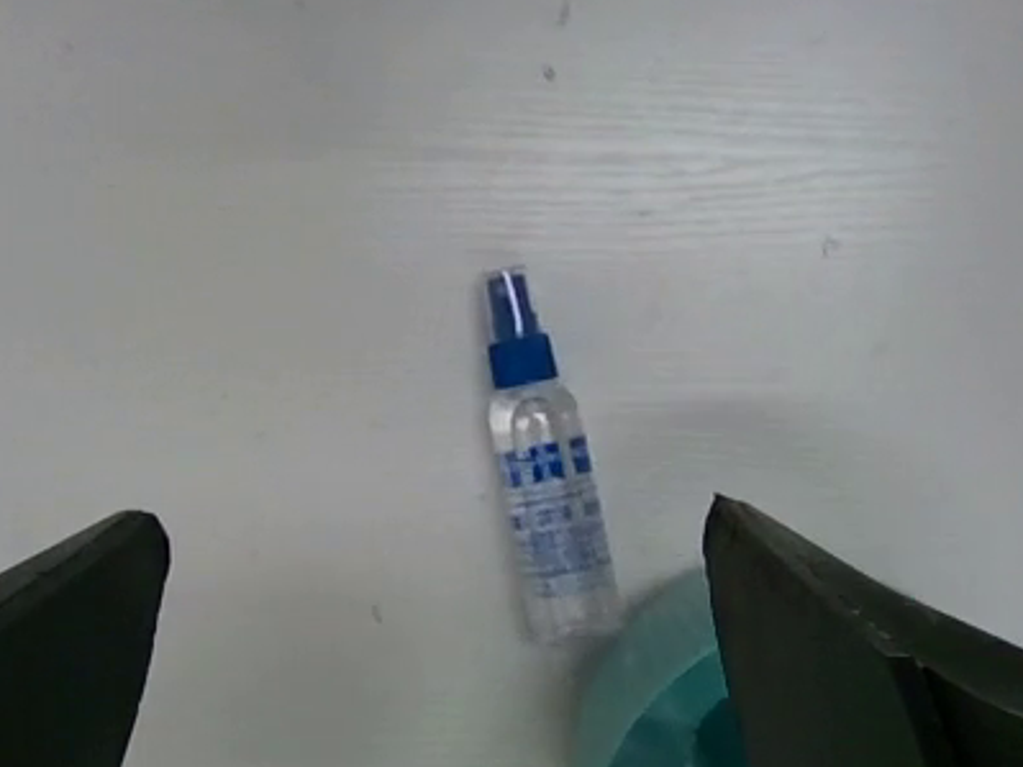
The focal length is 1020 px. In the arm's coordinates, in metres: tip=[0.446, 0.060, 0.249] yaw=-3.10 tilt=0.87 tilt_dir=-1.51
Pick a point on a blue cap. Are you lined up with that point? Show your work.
Blue cap: at (524, 357)
Where the gripper would land, going straight down: (472, 445)
Gap right in the picture ≈ 0.019 m
Gap up in the picture ≈ 0.030 m
Picture right, in the arm's axes = (cos(yaw), sin(yaw)) = (cos(-3.10), sin(-3.10)) = (-0.999, -0.042)
Picture up, in the arm's axes = (-sin(yaw), cos(yaw)) = (0.042, -0.999)
Move = gap right × picture right + gap up × picture up = 0.019 × (-0.999, -0.042) + 0.030 × (0.042, -0.999) = (-0.018, -0.031) m
Goal = tip + move = (0.446, 0.060) + (-0.018, -0.031) = (0.428, 0.029) m
Length of the move = √((-0.018)² + (-0.031)²) = 0.036 m
Lined up (within 0.02 m)? 0.036 ≥ 0.02, so no
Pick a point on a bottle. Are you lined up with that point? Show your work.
Bottle: at (547, 473)
Where the gripper would land, going straight down: (472, 445)
Gap right in the picture ≈ 0.027 m
Gap up in the picture ≈ -0.011 m
Picture right, in the arm's axes = (cos(yaw), sin(yaw)) = (cos(-3.10), sin(-3.10)) = (-0.999, -0.042)
Picture up, in the arm's axes = (-sin(yaw), cos(yaw)) = (0.042, -0.999)
Move = gap right × picture right + gap up × picture up = 0.027 × (-0.999, -0.042) + (-0.011) × (0.042, -0.999) = (-0.027, 0.010) m
Goal = tip + move = (0.446, 0.060) + (-0.027, 0.010) = (0.419, 0.070) m
Length of the move = √((-0.027)² + 0.010²) = 0.029 m
Lined up (within 0.02 m)? 0.029 ≥ 0.02, so no
